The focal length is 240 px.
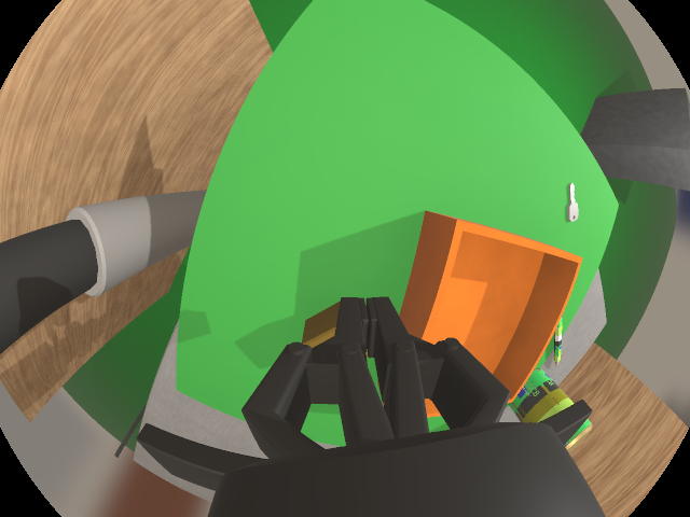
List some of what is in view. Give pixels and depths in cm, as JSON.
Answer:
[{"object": "can", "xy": [544, 404], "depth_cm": 16.5}, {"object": "pencil", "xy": [557, 343], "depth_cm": 20.0}, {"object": "tray", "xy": [487, 295], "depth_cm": 17.5}, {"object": "key", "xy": [571, 205], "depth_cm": 15.5}]

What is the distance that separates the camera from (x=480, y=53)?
118 millimetres

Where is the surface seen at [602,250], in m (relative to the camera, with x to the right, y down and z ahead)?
(0.330, -0.010, 0.178)

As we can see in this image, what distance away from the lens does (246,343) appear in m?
0.178

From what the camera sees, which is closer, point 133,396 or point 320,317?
point 320,317

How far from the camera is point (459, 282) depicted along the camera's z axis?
0.169 m

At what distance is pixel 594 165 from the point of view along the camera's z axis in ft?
0.480

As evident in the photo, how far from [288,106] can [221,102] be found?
1.599 ft

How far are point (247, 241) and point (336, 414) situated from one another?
0.622 feet

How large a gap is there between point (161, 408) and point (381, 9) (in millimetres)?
491

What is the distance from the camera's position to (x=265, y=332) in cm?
17.6

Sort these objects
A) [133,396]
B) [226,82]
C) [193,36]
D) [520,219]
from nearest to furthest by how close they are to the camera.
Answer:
1. [520,219]
2. [193,36]
3. [226,82]
4. [133,396]

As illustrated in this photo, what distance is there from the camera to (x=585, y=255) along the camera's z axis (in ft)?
0.581

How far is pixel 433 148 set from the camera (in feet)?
0.467

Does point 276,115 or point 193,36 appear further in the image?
point 193,36

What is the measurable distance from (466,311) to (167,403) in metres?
0.358

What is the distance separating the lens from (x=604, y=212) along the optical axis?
163mm

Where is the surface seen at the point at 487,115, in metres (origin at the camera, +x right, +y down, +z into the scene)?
(0.108, -0.108, 0.135)
